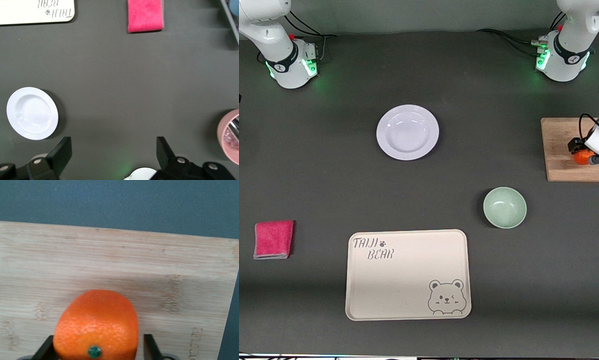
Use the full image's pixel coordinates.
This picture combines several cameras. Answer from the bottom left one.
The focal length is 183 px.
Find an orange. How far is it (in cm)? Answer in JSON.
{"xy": [97, 325], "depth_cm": 12.0}
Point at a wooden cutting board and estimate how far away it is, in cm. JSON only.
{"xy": [102, 260], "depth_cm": 16.4}
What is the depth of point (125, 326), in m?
0.12
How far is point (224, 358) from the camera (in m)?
0.20
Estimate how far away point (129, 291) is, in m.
0.17
